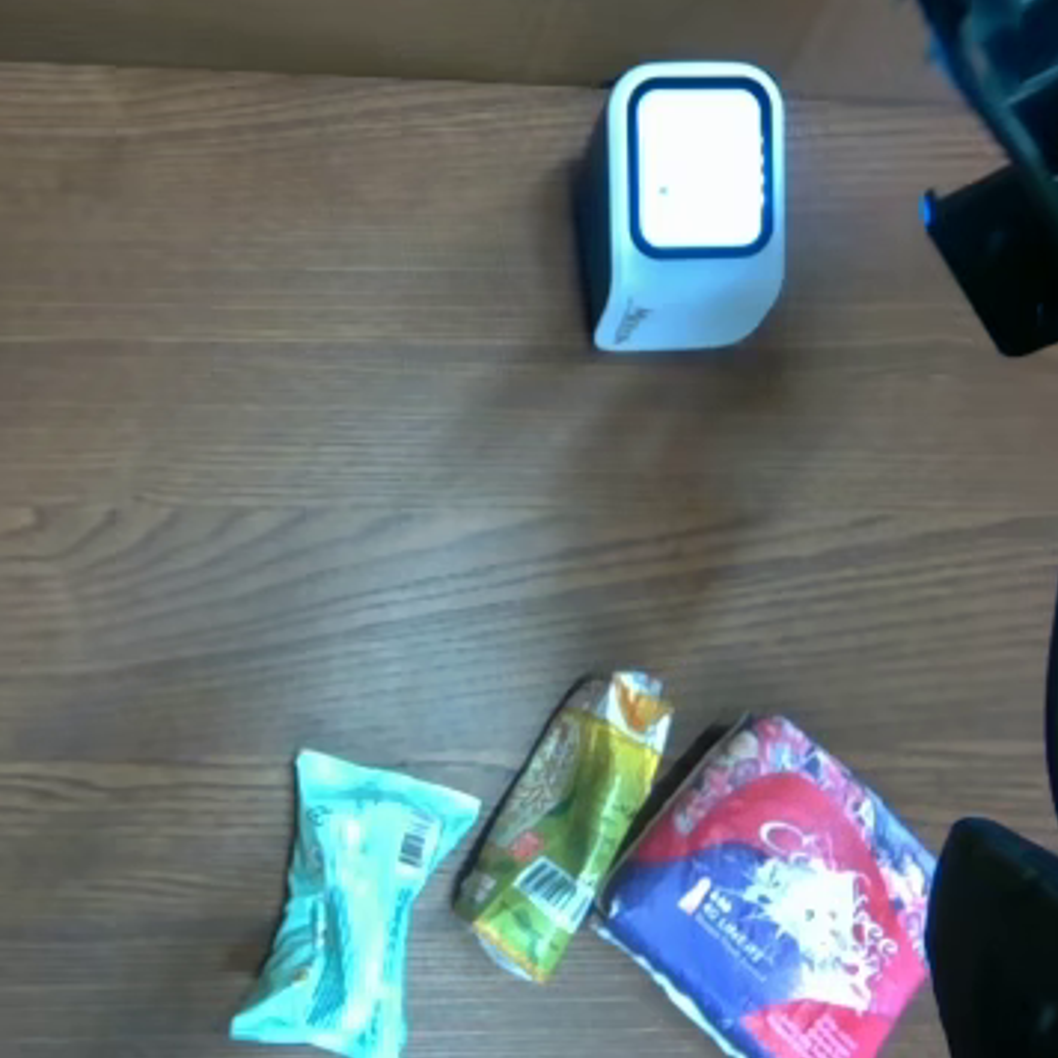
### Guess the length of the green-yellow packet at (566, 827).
13.6 centimeters.

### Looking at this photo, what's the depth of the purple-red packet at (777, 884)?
40.7 centimeters.

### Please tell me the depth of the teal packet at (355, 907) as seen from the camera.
41.6 centimeters.

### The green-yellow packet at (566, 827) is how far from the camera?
41.8 centimeters.

